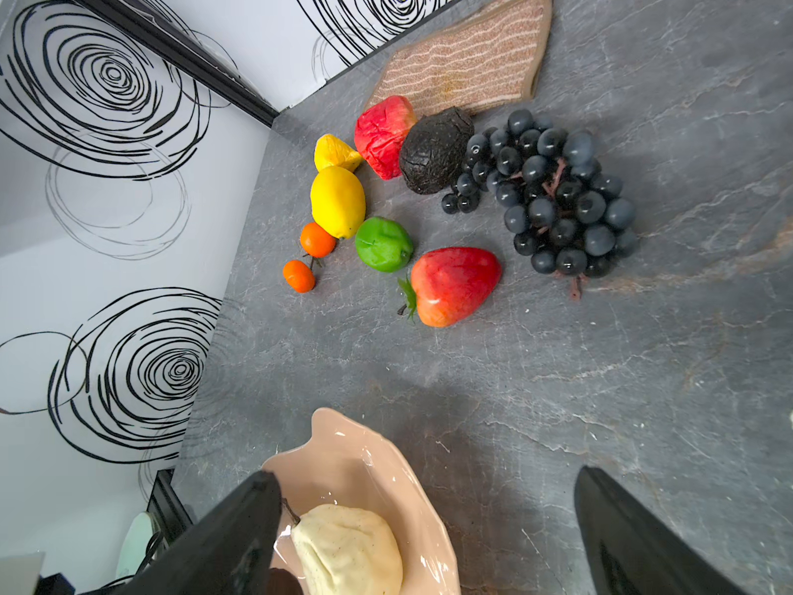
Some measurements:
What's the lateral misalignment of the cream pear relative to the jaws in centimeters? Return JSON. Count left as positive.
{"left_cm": 5.4}
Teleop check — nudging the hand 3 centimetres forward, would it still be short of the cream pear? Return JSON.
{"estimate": true}
